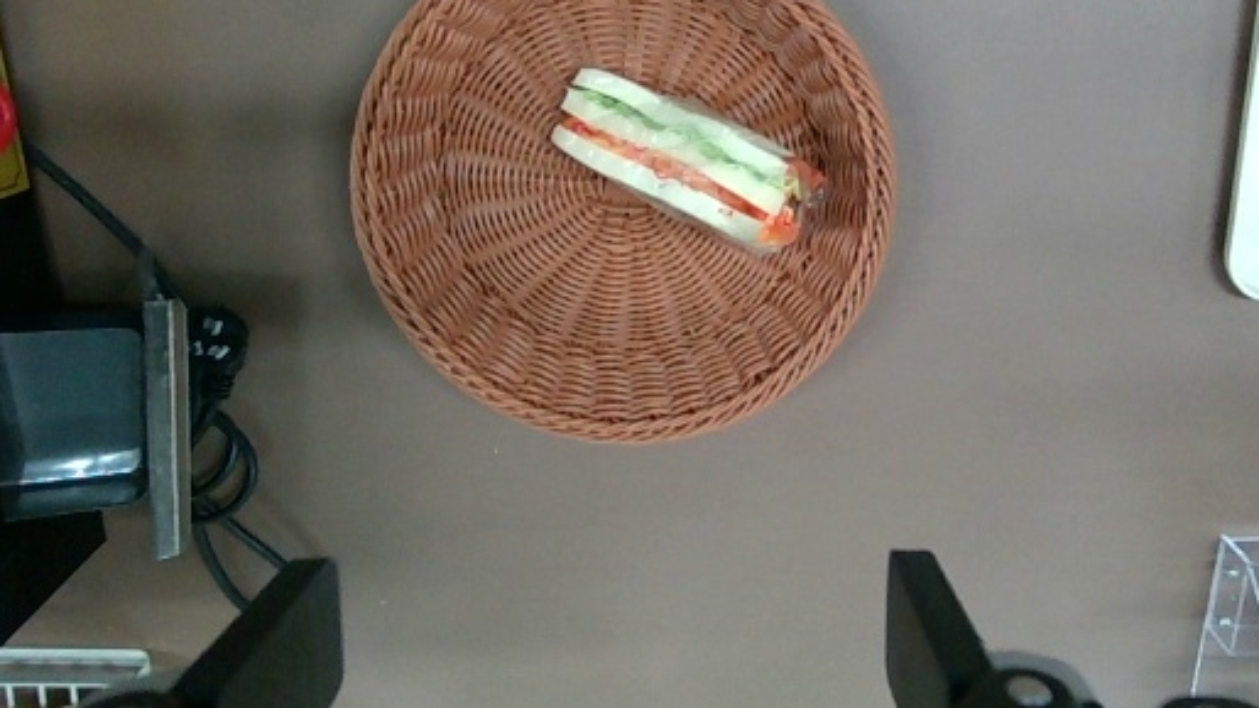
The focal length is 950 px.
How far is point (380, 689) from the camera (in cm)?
64.7
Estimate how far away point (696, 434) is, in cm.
55.2
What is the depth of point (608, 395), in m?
0.563
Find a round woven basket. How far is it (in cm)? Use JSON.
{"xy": [447, 258], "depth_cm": 55.1}
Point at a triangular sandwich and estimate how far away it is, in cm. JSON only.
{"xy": [687, 158], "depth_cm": 47.4}
